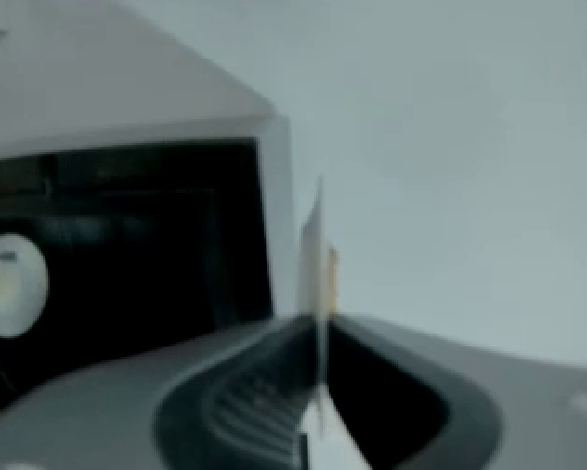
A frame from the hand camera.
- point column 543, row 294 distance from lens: 566 millimetres.
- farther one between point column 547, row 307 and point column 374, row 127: Point column 547, row 307.
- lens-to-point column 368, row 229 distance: 506 millimetres.
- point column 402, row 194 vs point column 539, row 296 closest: Point column 402, row 194.
